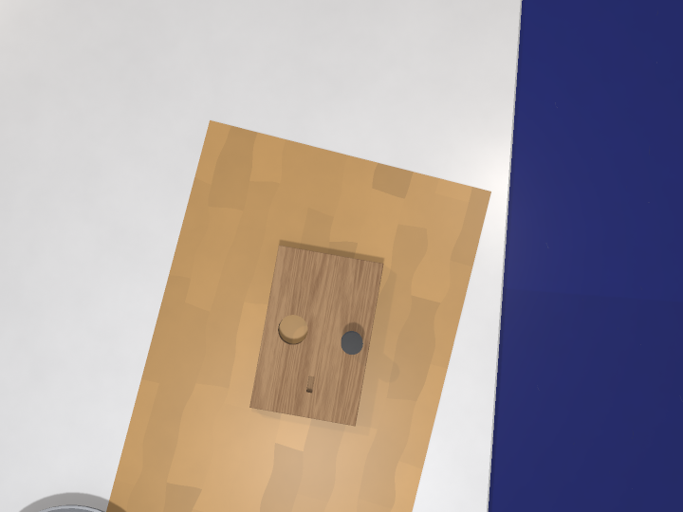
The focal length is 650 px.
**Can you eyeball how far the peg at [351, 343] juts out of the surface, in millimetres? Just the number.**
17

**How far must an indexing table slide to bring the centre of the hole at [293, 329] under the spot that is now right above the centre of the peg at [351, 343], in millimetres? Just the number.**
53

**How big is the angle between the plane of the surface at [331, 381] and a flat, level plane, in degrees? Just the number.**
0

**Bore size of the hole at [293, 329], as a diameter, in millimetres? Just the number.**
26

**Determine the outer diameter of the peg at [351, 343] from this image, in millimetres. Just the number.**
19

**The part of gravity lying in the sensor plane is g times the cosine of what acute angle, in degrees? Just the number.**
88

